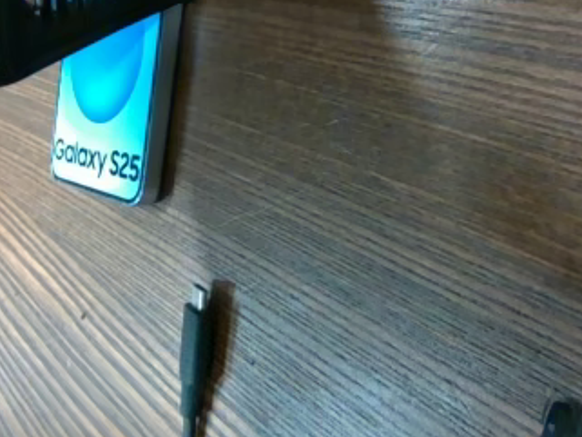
**From the viewpoint of someone looking out from the camera, is the phone located at x=111, y=87 on their left or right?**
left

**Suppose the photo fades out column by column, beginning on the left. Is the charger plug located at x=198, y=339 gone before the middle of the picture?**
yes

